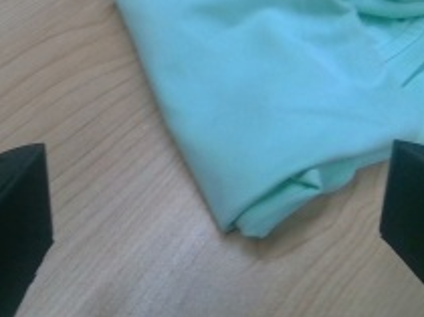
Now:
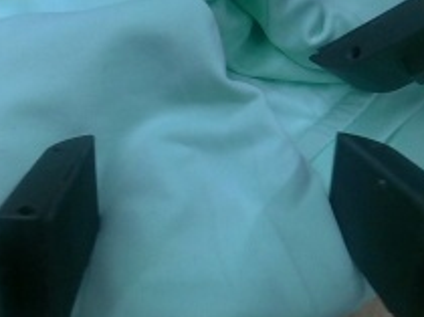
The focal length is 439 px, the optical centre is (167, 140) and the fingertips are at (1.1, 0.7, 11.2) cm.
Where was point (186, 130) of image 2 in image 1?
[302, 30]
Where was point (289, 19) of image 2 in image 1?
out of view
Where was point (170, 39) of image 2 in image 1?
out of view
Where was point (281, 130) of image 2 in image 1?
[367, 34]
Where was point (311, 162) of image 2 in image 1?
[383, 60]
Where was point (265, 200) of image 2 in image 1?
[355, 77]
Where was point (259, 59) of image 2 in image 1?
out of view
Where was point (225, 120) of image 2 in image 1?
[329, 25]
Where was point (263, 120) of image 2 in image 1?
[355, 25]
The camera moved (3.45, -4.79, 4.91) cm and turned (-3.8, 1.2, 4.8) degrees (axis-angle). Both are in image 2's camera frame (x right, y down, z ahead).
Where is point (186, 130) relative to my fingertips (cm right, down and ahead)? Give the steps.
Same point in image 1: (302, 30)
Lens distortion: small
Corrected for the turn = (302, 30) rotated by (3.8, -1.2, -4.8) degrees = (284, -11)
Disparity in y = -11 − 130 = -141 px
Pixels from centre = -11 − 140 = -151 px
Depth = (focal length × move down − pixels from centre × move ahead) / disparity = (439 × (-4.79) − (-151) × 4.91) / (-141) = (-2102.81 − (-741.41)) / (-141) = -1361.4 / (-141) = 9.7 cm
Right of the camera = (x − centre x) × depth / focal length = (186 − 167) × 9.7 / 439 = 0.4 cm
Down from the camera = (y − centre y) × depth / focal length = (130 − 140) × 9.7 / 439 = -0.2 cm
From the fingertips = (right, down, depth) − fingertips = (0.4, -0.2, 9.7) − (1.1, 0.7, 11.2) = (-0.7, -0.9, -1.5) cm
Between the fingers? maybe
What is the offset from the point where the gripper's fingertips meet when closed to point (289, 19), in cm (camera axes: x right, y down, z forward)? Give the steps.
Same point in image 1: out of view, so can't triangulate
Depth ≈ 10.2 cm
Right of the camera = (x − centre x) × depth / focal length = (289 − 167) × 10.2 / 439 = 2.8 cm
Down from the camera = (y − centre y) × depth / focal length = (19 − 140) × 10.2 / 439 = -2.8 cm
From the fingertips = (right, down, depth) − fingertips = (2.8, -2.8, 10.2) − (1.1, 0.7, 11.2) = (1.7, -3.5, -1.0) cm
Between the fingers? no
